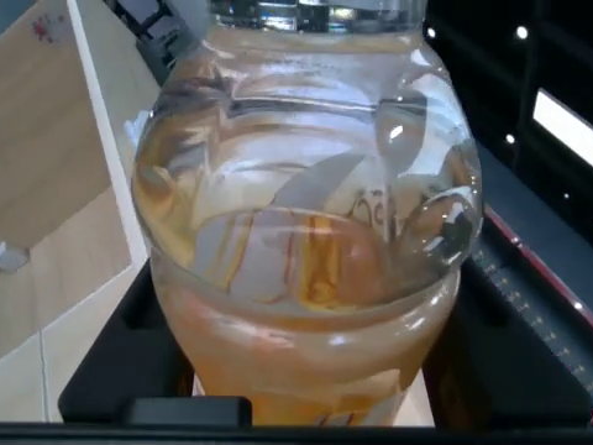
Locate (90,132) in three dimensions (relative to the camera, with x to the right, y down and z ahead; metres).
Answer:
(-0.612, -0.266, 1.164)

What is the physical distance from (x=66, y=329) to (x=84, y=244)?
1102 mm

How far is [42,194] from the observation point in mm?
1243

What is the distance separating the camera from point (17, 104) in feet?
3.371

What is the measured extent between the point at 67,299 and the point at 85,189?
0.361 m

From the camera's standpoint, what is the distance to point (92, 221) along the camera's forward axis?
135.5 centimetres

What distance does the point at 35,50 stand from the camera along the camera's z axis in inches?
37.90

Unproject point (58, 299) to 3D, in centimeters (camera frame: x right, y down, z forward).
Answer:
(-77.3, 25.1, 126.6)

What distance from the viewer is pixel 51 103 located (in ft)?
3.483

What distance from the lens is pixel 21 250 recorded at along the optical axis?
4.463 feet

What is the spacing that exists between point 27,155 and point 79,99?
0.240 meters

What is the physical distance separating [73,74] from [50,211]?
50.3 centimetres

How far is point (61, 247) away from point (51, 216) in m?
0.114

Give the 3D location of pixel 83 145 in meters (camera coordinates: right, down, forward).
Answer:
(-0.647, -0.234, 1.186)

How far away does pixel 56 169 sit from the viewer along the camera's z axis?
1202 millimetres

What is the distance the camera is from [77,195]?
4.255 feet

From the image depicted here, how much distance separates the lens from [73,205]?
1318mm
